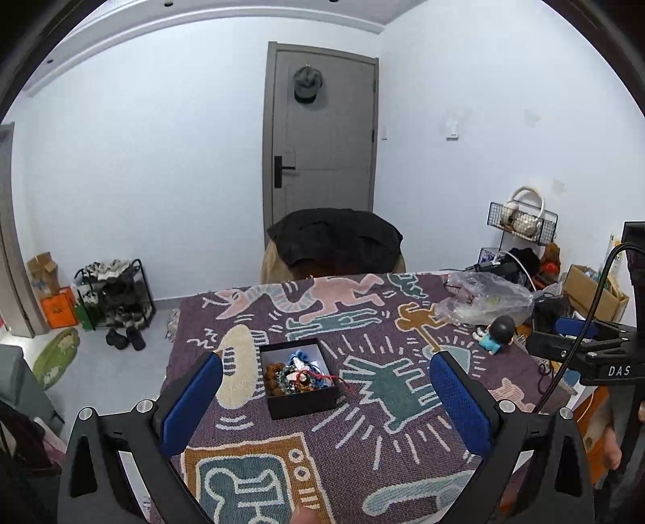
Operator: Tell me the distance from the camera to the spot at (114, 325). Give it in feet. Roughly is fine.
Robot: Roughly 5 ft
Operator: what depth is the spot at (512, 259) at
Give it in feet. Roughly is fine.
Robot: Roughly 2 ft
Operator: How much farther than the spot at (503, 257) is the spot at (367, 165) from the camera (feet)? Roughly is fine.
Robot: Roughly 4 ft
